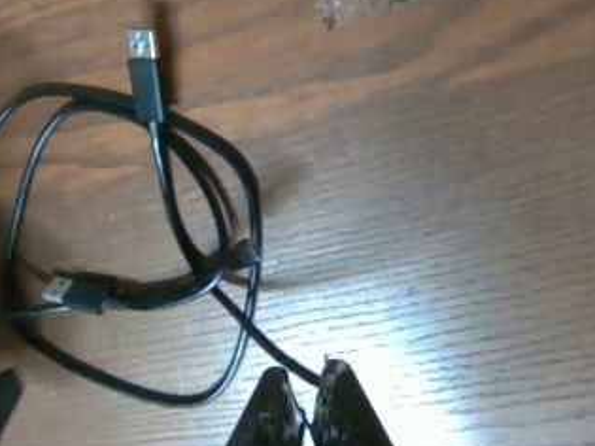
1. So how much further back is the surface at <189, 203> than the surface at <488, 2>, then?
about 1.8 inches
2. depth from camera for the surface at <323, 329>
about 11.1 inches
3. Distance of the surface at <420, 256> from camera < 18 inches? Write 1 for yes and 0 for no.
1
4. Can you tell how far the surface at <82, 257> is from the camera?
about 11.9 inches
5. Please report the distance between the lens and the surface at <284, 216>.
about 10.8 inches
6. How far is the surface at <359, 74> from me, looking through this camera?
about 10.0 inches
